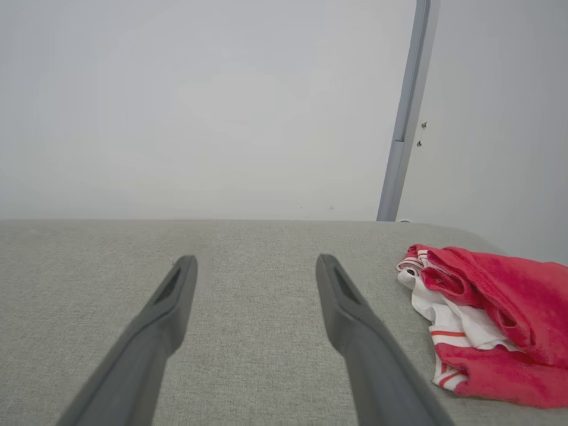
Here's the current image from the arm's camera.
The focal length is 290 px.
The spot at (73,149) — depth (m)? Approximately 0.563 m.
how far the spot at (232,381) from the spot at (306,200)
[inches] That's roughly 18.5 in.
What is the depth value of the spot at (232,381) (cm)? I'd estimate 21.7 cm.
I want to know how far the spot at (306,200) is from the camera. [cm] The spot at (306,200) sits about 65.4 cm away.
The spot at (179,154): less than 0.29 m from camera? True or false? false
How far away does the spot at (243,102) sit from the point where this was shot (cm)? I'd estimate 55.6 cm.
